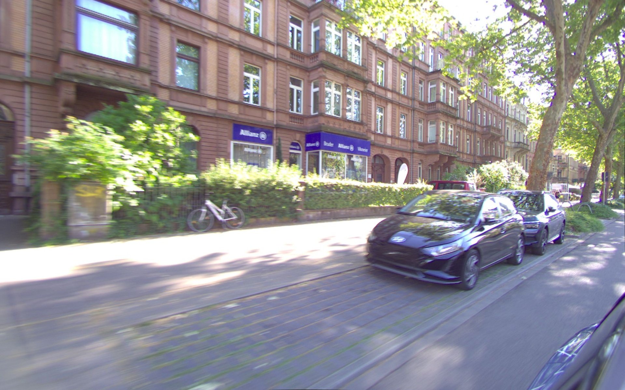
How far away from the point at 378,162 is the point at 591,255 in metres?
19.6

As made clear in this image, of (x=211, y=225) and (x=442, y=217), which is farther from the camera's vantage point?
(x=211, y=225)

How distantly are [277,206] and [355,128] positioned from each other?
1208cm

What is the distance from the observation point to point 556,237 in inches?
376

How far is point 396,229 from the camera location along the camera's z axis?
521 centimetres

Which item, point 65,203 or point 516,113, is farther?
point 516,113

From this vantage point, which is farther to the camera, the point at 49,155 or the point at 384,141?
the point at 384,141

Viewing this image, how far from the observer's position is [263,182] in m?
10.9

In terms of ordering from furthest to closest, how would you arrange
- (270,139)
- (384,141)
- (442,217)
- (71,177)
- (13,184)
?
(384,141)
(270,139)
(13,184)
(71,177)
(442,217)

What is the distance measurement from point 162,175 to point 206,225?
76.7 inches

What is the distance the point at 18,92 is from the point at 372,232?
13.2m

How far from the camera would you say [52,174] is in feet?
22.8

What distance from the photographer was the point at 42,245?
6776mm

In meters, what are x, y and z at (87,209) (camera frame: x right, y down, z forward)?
(-5.06, 0.40, 7.42)

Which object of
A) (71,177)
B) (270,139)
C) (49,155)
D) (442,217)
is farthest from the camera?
(270,139)

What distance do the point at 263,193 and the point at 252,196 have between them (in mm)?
470

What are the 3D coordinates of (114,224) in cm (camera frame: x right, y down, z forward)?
(-473, 79, 788)

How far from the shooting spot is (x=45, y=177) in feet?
22.4

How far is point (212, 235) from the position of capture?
28.5 ft

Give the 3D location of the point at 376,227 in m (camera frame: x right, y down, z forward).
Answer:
(1.17, 0.60, 5.49)

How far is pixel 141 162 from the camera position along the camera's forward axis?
885 centimetres

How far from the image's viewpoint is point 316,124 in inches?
781

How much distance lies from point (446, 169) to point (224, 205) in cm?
2925
